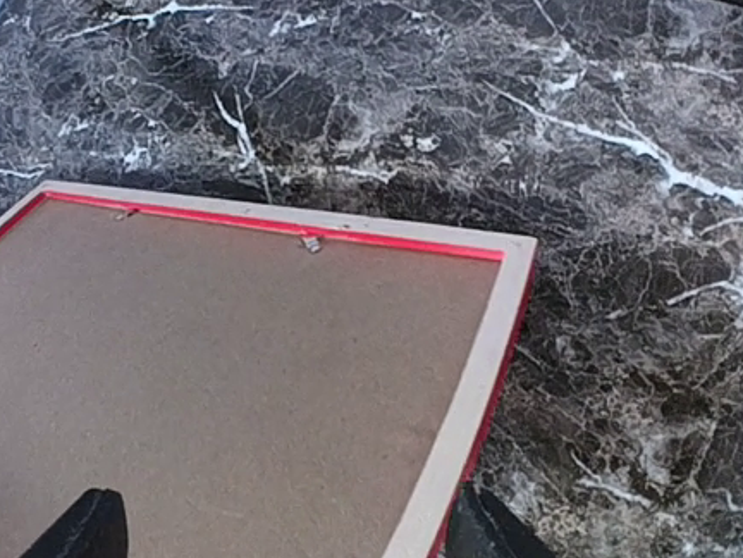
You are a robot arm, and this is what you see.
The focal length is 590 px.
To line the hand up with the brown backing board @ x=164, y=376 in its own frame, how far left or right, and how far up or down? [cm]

6.3 cm to the left, 11.1 cm down

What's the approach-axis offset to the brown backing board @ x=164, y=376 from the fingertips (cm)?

approx. 16.7 cm

